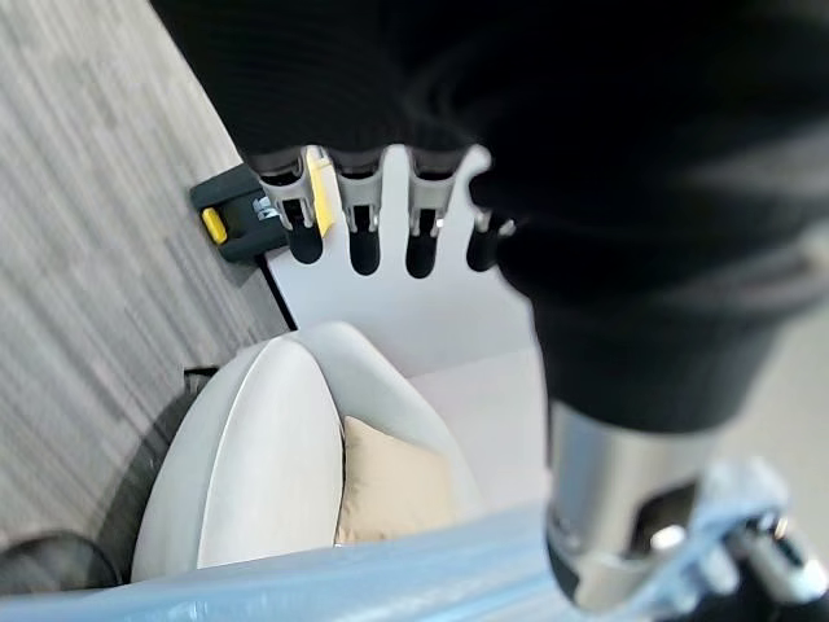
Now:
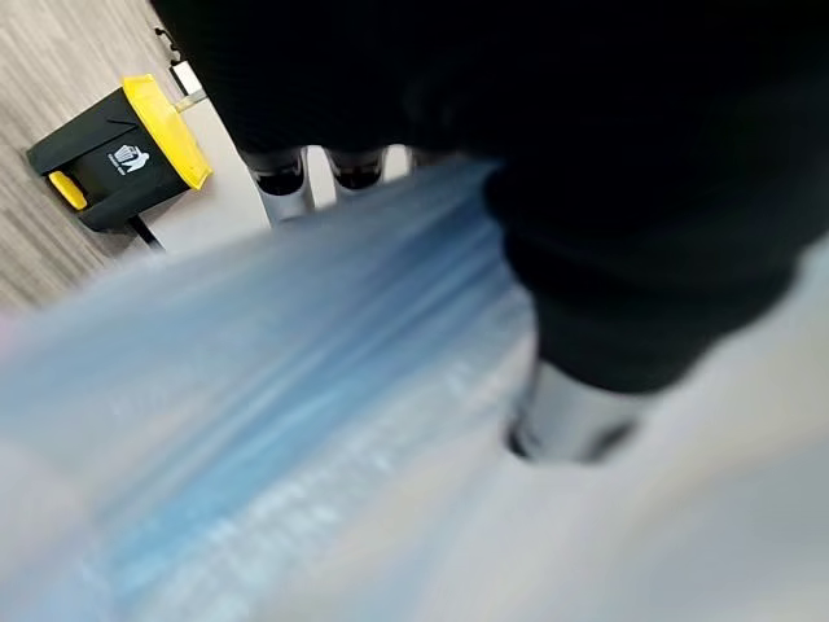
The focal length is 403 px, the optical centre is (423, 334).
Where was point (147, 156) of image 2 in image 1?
hidden
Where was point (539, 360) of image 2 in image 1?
on the gripper
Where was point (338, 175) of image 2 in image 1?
on the gripper
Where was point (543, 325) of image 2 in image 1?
on the gripper
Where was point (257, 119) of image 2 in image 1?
on the gripper
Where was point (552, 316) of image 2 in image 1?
on the gripper
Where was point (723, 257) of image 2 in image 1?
on the gripper
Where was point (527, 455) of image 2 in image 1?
on the gripper
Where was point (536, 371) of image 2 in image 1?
on the gripper
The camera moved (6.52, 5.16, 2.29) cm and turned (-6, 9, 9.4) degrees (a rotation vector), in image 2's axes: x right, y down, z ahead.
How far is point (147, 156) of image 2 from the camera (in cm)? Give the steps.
In image 1: hidden, so can't triangulate
Estimated depth ≈ 111.5 cm
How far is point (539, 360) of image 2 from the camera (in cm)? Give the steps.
In image 1: it moves with the camera, so can't triangulate
Estimated depth ≈ 6.4 cm
